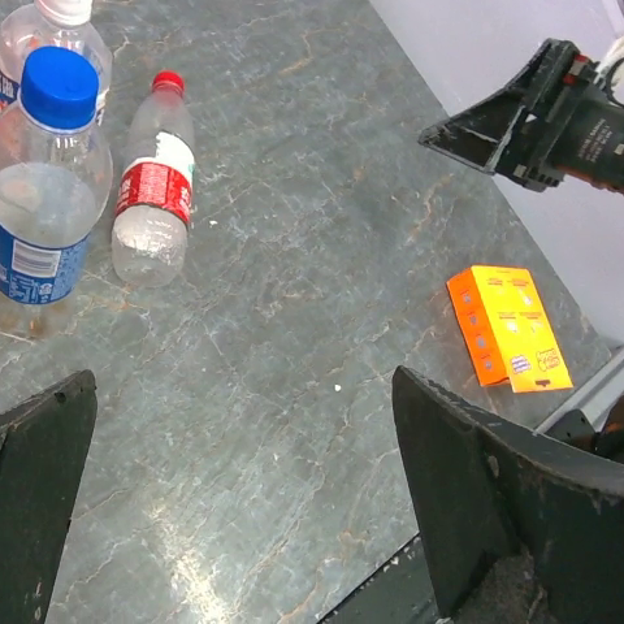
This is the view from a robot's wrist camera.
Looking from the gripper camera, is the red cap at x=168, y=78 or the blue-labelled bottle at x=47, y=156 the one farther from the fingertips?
red cap
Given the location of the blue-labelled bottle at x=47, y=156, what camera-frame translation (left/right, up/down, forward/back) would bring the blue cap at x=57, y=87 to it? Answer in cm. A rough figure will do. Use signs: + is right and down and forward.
-1, +2, +3
